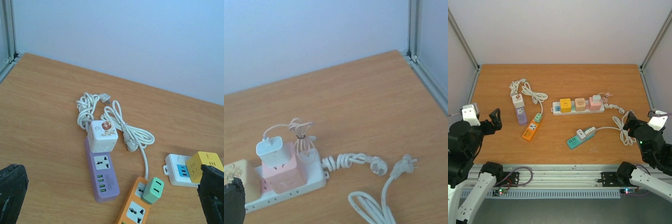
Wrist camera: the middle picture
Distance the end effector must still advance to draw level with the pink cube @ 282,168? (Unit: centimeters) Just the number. 24
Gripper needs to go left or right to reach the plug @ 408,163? right
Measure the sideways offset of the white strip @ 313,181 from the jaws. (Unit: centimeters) 6 left
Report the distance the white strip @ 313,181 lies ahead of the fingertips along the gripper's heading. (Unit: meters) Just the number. 0.26
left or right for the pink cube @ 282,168 left
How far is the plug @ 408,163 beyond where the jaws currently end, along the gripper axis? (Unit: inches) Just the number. 11
